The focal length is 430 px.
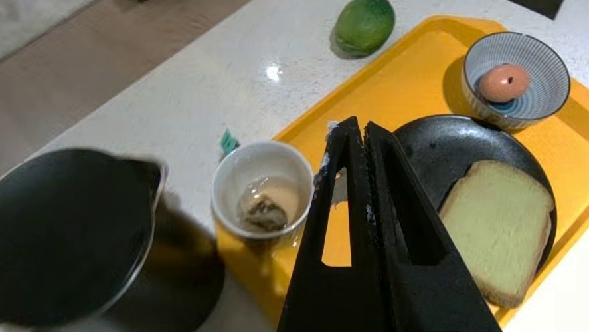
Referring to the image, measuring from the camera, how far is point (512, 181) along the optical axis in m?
0.45

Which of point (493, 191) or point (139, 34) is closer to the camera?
point (493, 191)

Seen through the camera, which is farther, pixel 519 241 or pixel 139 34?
pixel 139 34

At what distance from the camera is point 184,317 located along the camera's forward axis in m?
0.39

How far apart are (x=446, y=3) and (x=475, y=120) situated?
20.1 cm

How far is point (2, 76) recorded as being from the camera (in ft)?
5.38

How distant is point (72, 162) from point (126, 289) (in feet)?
0.32

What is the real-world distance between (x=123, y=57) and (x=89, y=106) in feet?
0.76

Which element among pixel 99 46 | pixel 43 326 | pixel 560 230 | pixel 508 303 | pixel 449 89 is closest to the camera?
pixel 43 326

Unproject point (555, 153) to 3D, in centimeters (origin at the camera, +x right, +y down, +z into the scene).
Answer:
(30.9, -1.5, 48.8)

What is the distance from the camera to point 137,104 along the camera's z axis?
0.55m

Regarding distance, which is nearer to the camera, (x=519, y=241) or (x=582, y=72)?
(x=519, y=241)

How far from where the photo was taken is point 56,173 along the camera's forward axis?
0.989 feet

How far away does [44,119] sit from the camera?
155.1cm

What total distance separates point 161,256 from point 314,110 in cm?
27.3

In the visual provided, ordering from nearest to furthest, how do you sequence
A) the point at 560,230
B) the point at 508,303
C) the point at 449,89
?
the point at 508,303, the point at 560,230, the point at 449,89

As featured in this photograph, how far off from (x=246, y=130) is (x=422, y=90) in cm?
22.7

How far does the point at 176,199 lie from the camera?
1.619 ft

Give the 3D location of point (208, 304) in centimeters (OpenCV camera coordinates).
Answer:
(-8.2, 13.2, 42.4)

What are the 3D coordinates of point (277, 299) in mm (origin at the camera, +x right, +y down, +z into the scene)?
(-15, 127, 416)

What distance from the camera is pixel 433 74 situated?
54.3 cm

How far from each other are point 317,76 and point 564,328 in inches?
15.48

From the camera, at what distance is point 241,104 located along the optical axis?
0.54 metres
